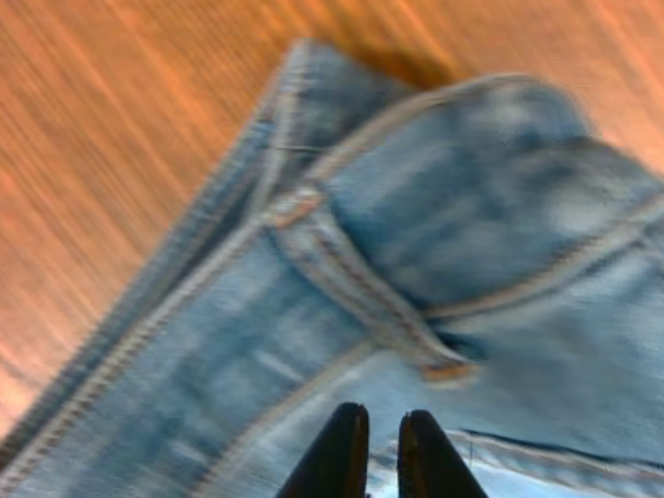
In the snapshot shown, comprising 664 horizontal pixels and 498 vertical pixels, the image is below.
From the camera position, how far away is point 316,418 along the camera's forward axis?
0.577 ft

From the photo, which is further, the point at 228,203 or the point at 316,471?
the point at 228,203

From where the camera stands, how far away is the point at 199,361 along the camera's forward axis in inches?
6.96

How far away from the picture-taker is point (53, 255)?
0.174 meters

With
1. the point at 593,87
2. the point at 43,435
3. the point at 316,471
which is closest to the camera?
the point at 316,471

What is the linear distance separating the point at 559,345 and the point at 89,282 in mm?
145

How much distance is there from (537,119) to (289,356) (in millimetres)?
103

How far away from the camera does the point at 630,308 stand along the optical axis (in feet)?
0.523

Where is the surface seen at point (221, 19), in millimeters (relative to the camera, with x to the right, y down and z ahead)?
(-31, -66, 160)

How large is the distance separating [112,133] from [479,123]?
4.22 inches

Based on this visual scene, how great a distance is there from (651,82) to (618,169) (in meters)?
0.027

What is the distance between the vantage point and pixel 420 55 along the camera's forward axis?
6.18 inches

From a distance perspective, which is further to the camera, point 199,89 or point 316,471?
point 199,89

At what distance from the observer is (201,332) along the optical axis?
175mm

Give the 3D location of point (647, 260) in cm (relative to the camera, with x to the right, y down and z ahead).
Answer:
(9.5, 0.4, 15.8)

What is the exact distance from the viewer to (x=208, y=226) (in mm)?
169

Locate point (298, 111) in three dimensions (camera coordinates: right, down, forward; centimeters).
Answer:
(-1.0, -4.0, 16.2)

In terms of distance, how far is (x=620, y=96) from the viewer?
154 millimetres

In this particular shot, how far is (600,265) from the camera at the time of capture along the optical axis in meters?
0.158

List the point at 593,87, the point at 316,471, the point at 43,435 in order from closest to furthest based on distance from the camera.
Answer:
the point at 316,471, the point at 593,87, the point at 43,435

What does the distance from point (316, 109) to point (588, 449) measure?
137 mm

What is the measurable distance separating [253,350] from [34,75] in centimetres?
10.3

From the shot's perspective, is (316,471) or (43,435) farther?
(43,435)
